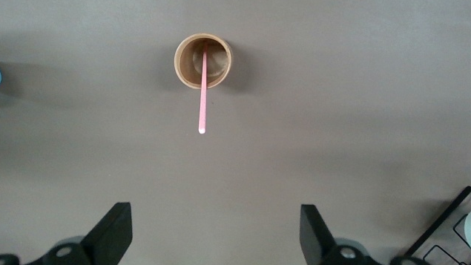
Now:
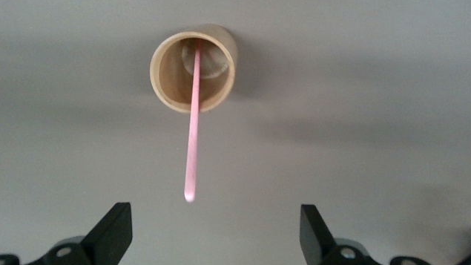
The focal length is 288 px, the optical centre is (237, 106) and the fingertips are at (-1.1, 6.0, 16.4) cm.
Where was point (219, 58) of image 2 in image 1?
[220, 60]
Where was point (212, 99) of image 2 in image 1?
[217, 81]
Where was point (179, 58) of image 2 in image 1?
[191, 60]
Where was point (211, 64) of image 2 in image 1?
[214, 65]
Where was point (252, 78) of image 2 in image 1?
[245, 76]
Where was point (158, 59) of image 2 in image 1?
[179, 52]
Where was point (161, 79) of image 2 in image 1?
[181, 68]
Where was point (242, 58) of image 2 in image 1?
[238, 61]
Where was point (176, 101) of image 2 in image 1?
[191, 82]
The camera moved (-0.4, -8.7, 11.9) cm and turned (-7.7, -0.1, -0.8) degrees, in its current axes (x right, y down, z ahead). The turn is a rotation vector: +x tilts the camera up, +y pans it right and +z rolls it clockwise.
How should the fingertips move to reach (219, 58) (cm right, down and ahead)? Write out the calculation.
In image 1: (220, 60)
Lens distortion: small
Without the rotation = (220, 60) rotated by (7.7, 0.1, 0.8) degrees = (221, 19)
Parallax in y = 19 − 58 = -39 px
Pixels from centre = 19 − 106 = -87 px
Depth = (focal length × move down − pixels from centre × move ahead) / parallax = (288 × (-8.7) − (-87) × 11.9) / (-39) = (-2505.6 − (-1035.3)) / (-39) = -1470.3 / (-39) = 37.7 cm
Right of the camera = (x − centre x) × depth / focal length = (219 − 237) × 37.7 / 288 = -2.4 cm
Down from the camera = (y − centre y) × depth / focal length = (58 − 106) × 37.7 / 288 = -6.3 cm
Offset = (right, down, depth) − fingertips = (-2.4, -6.3, 37.7) − (-1.1, 6.0, 16.4) = (-1.3, -12.3, 21.3) cm
Between the fingers? no
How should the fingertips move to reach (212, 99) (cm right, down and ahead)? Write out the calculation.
In image 1: (217, 81)
Lens distortion: small
Without the rotation = (217, 81) rotated by (7.7, 0.1, 0.8) degrees = (218, 41)
Parallax in y = 41 − 99 = -58 px
Pixels from centre = 41 − 106 = -65 px
Depth = (focal length × move down − pixels from centre × move ahead) / parallax = (288 × (-8.7) − (-65) × 11.9) / (-58) = (-2505.6 − (-773.5)) / (-58) = -1732.1 / (-58) = 29.9 cm
Right of the camera = (x − centre x) × depth / focal length = (212 − 237) × 29.9 / 288 = -2.6 cm
Down from the camera = (y − centre y) × depth / focal length = (99 − 106) × 29.9 / 288 = -0.7 cm
Offset = (right, down, depth) − fingertips = (-2.6, -0.7, 29.9) − (-1.1, 6.0, 16.4) = (-1.5, -6.7, 13.5) cm
Between the fingers? no
